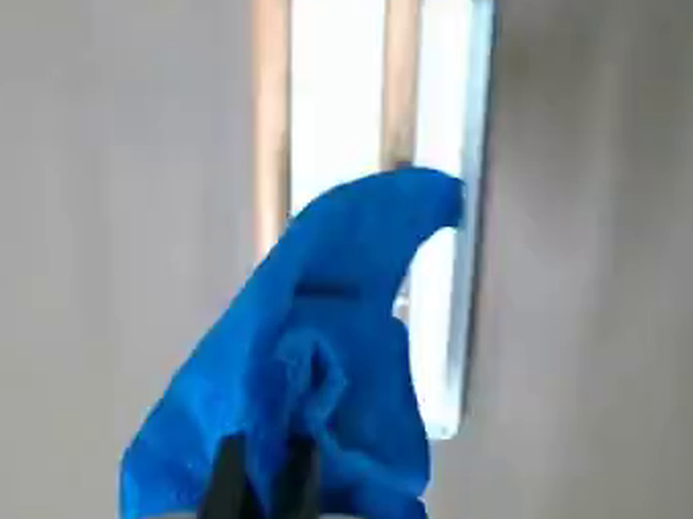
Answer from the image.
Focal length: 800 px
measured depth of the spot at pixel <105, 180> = 0.440m
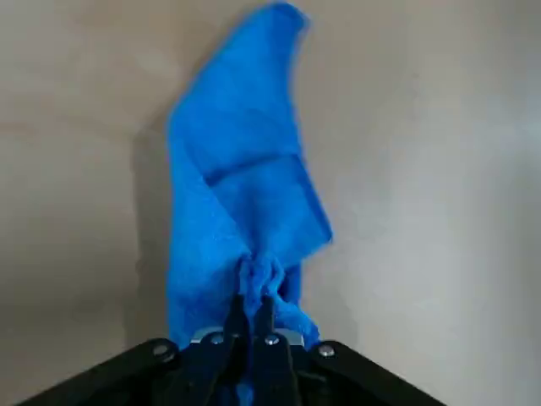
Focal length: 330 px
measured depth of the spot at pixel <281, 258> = 0.162m
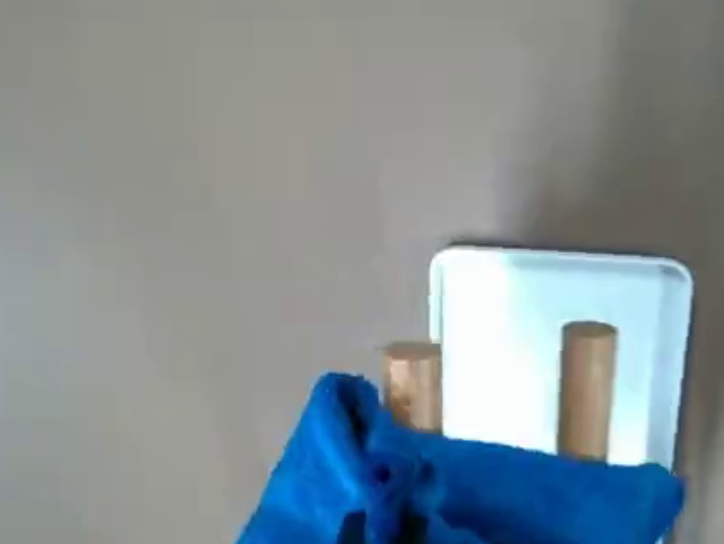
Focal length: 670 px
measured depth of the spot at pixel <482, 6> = 0.260m
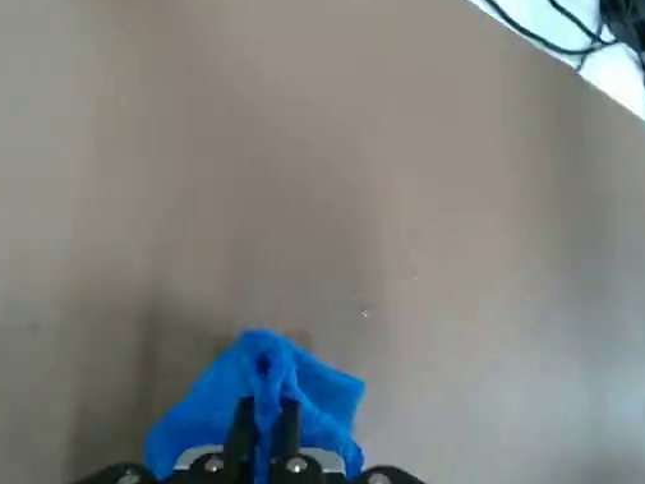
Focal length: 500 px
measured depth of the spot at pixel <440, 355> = 0.282m
